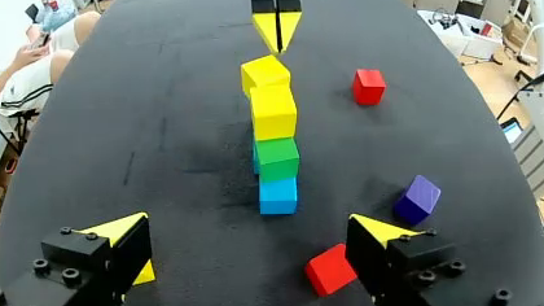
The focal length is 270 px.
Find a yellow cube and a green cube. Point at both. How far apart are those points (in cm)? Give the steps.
Yellow cube: at (273, 106), depth ≈ 19.5 cm
Green cube: at (279, 158), depth ≈ 20.0 cm
Difference across the image ≈ 3.8 cm
Depth difference = 20.0 - 19.5 = 0.5 cm
Straight-line distance = √(difference across the image² + depth difference²) = √(3.8² + 0.5²) = 3.8 cm
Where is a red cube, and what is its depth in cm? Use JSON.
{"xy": [330, 271], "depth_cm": 16.8}
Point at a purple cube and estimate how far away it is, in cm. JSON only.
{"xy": [420, 197], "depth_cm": 19.6}
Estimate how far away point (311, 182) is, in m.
0.25
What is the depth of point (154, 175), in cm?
26.2
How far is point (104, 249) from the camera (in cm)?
6.8
